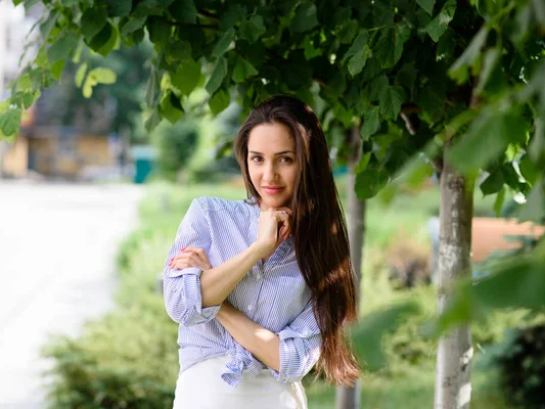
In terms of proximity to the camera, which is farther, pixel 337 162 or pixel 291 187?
pixel 337 162

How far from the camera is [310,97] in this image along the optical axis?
2.57 meters

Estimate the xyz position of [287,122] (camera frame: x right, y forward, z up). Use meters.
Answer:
(0.04, 2.01, 0.21)

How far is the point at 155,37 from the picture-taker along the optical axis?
222 cm

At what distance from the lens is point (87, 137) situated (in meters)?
49.4

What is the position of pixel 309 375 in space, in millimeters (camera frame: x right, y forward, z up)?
(265, 5721, -1233)

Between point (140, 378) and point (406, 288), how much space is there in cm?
379

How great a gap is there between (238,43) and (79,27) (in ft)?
1.59

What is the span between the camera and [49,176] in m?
47.3

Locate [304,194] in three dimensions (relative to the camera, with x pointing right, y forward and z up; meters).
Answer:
(0.08, 2.03, 0.02)

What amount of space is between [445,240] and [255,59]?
31.6 inches

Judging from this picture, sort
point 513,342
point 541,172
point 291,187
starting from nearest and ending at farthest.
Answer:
1. point 541,172
2. point 291,187
3. point 513,342

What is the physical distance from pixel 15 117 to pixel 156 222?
8.78 metres

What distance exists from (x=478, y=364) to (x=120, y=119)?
148ft

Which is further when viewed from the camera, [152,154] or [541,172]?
[152,154]

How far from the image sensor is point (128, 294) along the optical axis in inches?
292

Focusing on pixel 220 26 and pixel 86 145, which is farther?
pixel 86 145

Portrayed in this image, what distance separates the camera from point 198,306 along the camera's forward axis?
6.24ft

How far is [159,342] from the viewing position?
5705 mm

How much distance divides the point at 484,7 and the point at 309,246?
0.72 m

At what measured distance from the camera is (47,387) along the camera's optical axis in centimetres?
502

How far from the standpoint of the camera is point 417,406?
17.7 feet

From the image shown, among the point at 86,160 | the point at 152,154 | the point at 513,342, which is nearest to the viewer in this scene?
the point at 513,342
